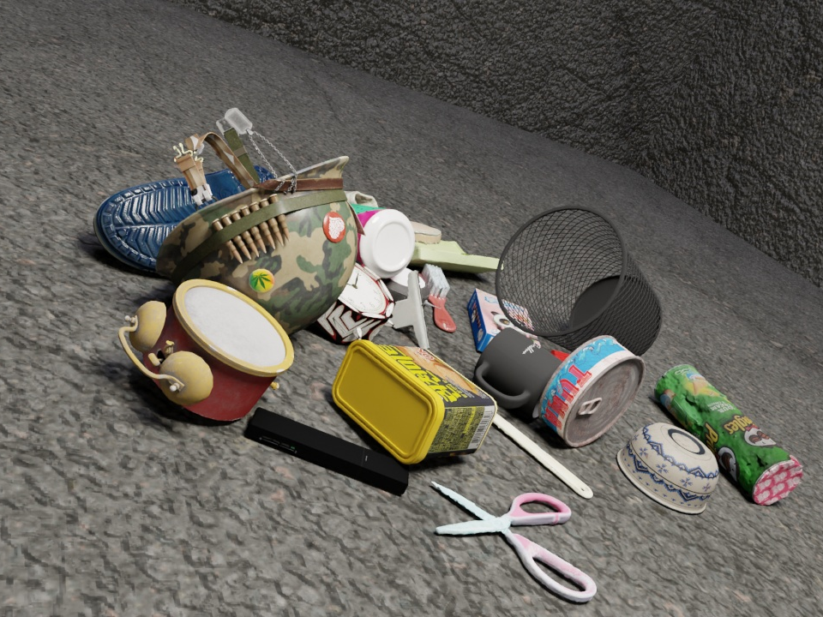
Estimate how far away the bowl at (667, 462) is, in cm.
92.3
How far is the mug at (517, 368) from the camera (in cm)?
93.1
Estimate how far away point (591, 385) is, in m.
0.890
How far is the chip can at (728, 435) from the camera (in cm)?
106.1
